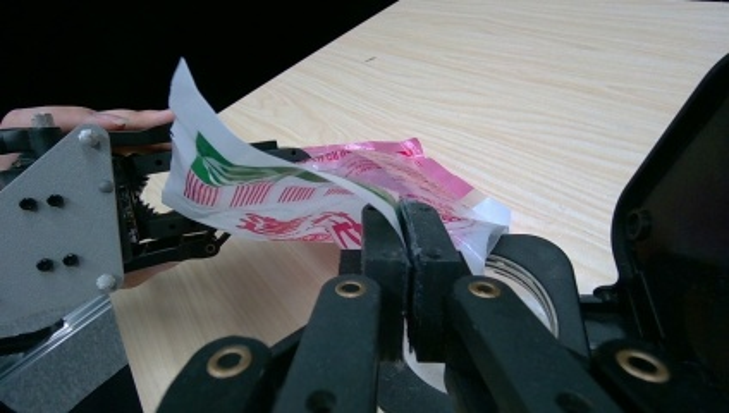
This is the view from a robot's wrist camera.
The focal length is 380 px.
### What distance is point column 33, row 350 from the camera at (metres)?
The depth is 1.186 metres.

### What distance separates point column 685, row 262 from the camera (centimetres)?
Around 10.0 centimetres.

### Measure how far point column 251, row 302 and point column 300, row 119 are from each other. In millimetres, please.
232 millimetres

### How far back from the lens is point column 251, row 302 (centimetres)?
Roughly 27.1 centimetres from the viewpoint.

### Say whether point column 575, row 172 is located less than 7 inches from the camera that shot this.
Nope.

